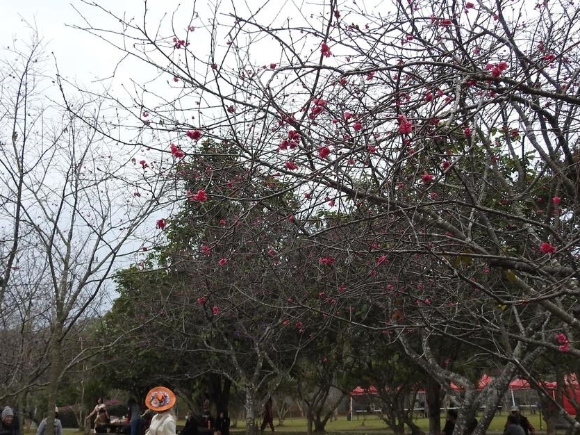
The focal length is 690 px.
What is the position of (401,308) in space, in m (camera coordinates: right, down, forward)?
(1.15, 0.95, 7.13)

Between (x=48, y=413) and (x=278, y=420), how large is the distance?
2876 cm

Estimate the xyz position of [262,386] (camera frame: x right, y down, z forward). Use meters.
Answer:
(-0.52, 3.18, 12.80)

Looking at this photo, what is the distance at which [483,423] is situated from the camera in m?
6.57

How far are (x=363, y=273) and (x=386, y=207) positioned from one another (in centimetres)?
264

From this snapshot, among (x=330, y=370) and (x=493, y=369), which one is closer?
(x=493, y=369)

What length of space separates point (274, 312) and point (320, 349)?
14.2 feet

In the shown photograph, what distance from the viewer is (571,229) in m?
4.63

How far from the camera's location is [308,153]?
3.79m

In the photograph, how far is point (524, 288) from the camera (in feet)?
15.4

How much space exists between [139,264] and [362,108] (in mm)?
7354

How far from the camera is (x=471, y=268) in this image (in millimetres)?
6343

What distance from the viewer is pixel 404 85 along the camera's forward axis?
411 cm

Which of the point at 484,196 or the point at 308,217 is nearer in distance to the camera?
the point at 308,217

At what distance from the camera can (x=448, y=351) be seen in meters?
12.9

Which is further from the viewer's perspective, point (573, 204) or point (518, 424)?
point (518, 424)

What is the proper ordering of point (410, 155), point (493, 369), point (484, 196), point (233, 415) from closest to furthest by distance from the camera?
1. point (410, 155)
2. point (484, 196)
3. point (493, 369)
4. point (233, 415)

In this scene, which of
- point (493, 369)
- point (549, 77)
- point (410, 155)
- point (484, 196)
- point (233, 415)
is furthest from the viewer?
point (233, 415)

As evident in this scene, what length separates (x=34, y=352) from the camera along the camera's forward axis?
9.08 metres

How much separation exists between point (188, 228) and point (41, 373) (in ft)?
8.69

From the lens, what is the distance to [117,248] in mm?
8291

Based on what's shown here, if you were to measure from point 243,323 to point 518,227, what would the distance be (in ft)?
21.4

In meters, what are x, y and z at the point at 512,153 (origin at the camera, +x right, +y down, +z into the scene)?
(1.77, -0.51, 5.62)
